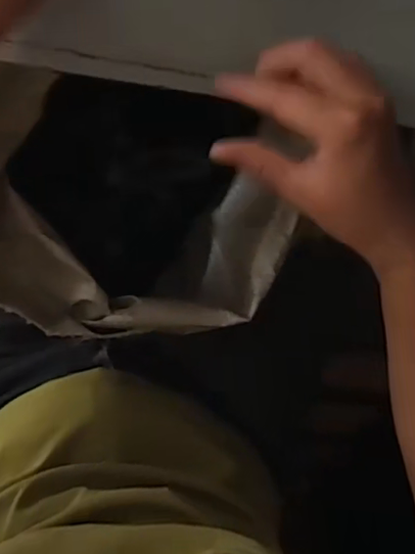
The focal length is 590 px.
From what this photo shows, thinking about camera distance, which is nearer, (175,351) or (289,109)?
(289,109)

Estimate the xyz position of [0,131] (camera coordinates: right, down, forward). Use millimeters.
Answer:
(-141, -99, 383)

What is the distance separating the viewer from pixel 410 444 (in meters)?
0.41

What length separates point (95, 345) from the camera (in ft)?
1.61

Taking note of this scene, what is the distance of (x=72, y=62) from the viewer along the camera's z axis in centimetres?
32.8

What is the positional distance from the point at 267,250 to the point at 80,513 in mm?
209

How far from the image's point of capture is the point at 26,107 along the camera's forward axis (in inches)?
15.62

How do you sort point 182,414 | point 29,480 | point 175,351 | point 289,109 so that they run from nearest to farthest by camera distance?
point 289,109
point 29,480
point 182,414
point 175,351

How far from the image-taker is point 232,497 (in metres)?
0.43

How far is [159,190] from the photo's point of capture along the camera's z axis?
0.55m

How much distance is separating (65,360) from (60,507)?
0.14m

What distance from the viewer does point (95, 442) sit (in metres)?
0.42

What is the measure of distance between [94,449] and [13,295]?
4.80 inches

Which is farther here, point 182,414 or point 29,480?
point 182,414

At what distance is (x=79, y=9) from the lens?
0.35 meters

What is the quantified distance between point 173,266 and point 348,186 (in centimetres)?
27.8

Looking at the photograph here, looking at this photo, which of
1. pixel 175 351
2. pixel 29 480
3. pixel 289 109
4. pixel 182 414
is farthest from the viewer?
pixel 175 351

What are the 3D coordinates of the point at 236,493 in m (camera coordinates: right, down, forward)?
(0.017, 0.144, 0.434)

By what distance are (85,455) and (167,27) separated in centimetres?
28.9

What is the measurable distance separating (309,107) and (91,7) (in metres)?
0.16

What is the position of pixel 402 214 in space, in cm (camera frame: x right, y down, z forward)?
(9.9, -3.4, 31.9)

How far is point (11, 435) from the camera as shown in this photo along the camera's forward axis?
0.43 metres

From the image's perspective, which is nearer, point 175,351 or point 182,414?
point 182,414
